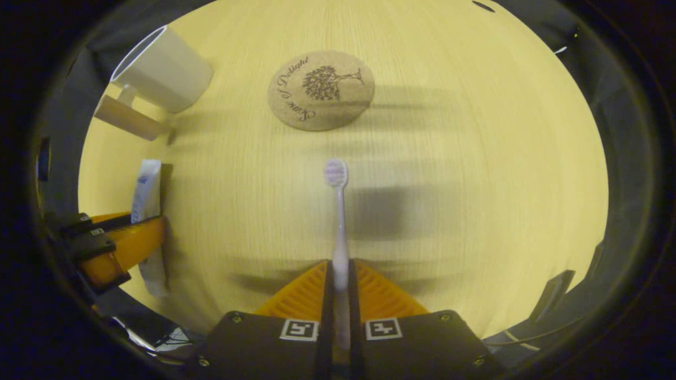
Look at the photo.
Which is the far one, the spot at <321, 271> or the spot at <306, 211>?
The spot at <306, 211>.
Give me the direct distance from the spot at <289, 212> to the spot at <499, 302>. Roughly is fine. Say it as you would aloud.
One hundred ninety-five millimetres.
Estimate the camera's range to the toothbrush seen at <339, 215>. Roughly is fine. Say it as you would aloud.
One hundred thirty millimetres.
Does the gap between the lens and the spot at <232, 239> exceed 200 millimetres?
No.
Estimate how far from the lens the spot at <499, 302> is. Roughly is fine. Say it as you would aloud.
One hundred sixteen millimetres.
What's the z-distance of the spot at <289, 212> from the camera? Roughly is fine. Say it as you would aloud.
One hundred thirty-two millimetres.
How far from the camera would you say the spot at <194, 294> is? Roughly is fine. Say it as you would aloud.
One hundred thirty-three millimetres.
